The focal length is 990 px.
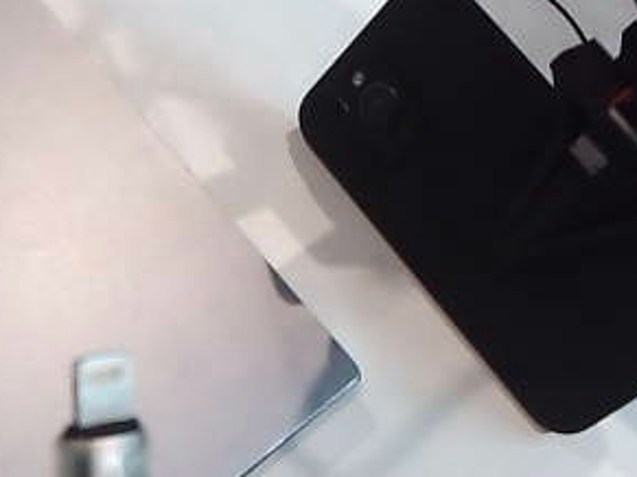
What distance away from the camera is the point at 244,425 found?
0.975ft

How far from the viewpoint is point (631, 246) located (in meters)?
0.343

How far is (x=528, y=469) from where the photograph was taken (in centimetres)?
36.2

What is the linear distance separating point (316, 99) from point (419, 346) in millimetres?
103

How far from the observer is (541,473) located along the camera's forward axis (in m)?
0.363

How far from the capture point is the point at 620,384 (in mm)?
355

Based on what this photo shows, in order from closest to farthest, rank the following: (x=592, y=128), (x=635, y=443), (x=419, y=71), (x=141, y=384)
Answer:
1. (x=141, y=384)
2. (x=592, y=128)
3. (x=419, y=71)
4. (x=635, y=443)

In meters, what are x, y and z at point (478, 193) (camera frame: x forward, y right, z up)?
(0.363, 0.056, 0.016)

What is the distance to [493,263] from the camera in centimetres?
36.7

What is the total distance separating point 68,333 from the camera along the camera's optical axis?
0.286 meters

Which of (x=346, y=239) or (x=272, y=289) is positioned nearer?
(x=272, y=289)

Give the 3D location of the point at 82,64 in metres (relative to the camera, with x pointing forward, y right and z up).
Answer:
(0.346, -0.083, 0.061)

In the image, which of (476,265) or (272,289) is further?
(476,265)

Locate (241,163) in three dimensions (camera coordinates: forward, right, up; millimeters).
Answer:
(382, -29, 29)

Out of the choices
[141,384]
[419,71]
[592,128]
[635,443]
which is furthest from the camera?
[635,443]

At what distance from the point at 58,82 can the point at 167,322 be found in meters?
0.096

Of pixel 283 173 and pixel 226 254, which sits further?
pixel 283 173

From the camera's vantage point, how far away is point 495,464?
357 mm

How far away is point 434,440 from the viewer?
351 mm

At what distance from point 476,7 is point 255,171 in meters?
0.098

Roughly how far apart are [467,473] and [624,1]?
177.9 centimetres

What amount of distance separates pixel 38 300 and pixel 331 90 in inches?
5.93

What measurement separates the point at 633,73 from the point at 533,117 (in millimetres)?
50
